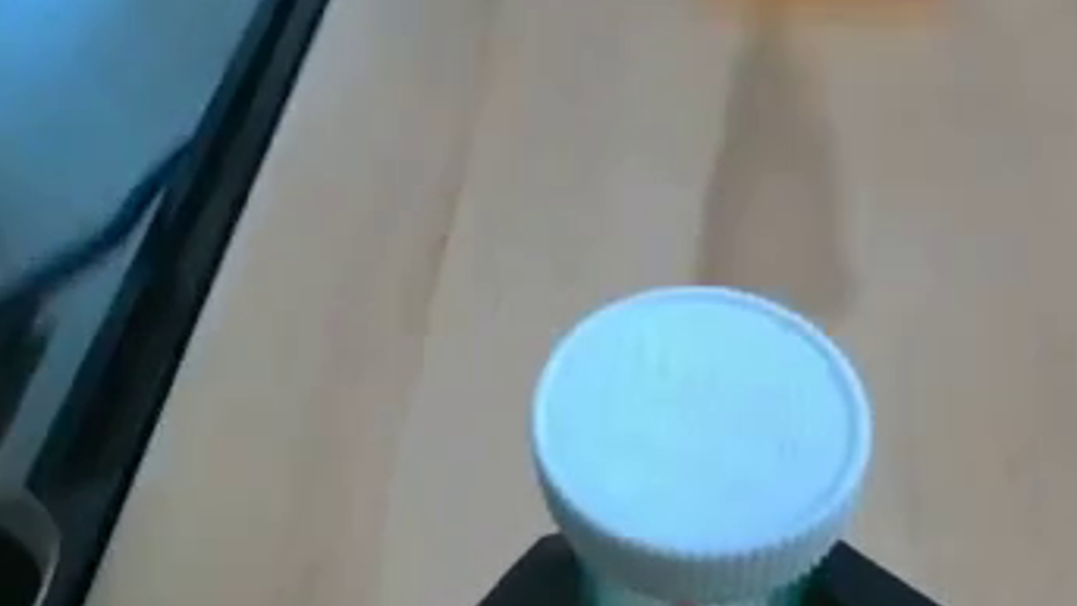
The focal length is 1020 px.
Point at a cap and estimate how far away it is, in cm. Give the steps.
Position in the image: (704, 428)
Edges: (532, 427), (869, 461)
Apparent span = √((869 - 532)² + (461 - 427)²) = 339 px
True span ≈ 2.6 cm
Depth = focal length · true span / apparent span = 1020 · 2.6 / 339 = 7.8 cm
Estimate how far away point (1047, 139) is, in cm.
20.6
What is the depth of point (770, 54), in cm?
23.9
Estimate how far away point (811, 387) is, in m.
0.080
